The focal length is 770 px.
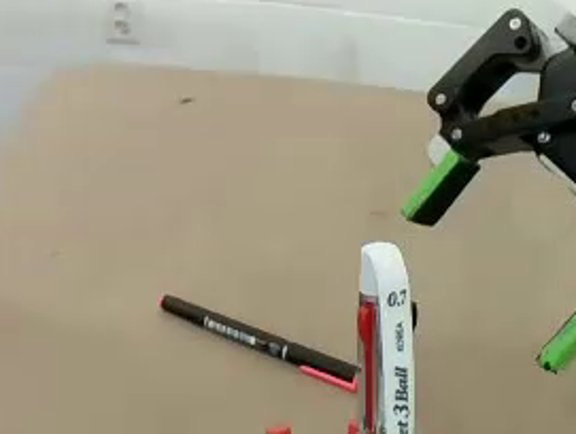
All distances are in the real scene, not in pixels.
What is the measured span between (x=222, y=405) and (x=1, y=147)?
0.314 metres

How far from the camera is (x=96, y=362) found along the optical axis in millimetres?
415

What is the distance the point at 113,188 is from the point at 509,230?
0.287 metres

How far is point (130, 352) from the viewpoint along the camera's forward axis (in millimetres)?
423

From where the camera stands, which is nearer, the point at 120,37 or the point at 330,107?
the point at 330,107

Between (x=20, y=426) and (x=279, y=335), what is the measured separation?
0.156 metres

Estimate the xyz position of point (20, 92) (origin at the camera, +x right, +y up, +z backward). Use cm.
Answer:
(-65.2, 30.8, -178.9)

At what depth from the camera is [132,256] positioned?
49.0cm

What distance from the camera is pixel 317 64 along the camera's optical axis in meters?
1.698

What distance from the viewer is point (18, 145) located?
59.0 cm

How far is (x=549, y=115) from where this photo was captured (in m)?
0.290

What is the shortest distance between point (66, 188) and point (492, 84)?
338 millimetres

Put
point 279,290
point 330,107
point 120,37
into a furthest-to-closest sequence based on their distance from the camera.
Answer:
point 120,37, point 330,107, point 279,290

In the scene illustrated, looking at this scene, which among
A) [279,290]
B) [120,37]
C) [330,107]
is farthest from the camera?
[120,37]

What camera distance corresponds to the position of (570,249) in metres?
0.526

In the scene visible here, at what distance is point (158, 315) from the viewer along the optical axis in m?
0.448

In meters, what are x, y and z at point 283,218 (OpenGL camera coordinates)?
(-0.003, -0.001, -0.535)

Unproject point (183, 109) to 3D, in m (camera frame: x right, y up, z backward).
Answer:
(-0.090, 0.092, -0.655)

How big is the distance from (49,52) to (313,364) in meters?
1.510

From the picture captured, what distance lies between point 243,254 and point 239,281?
0.094 feet

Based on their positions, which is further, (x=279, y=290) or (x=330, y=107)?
(x=330, y=107)

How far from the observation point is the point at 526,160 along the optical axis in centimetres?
62.3
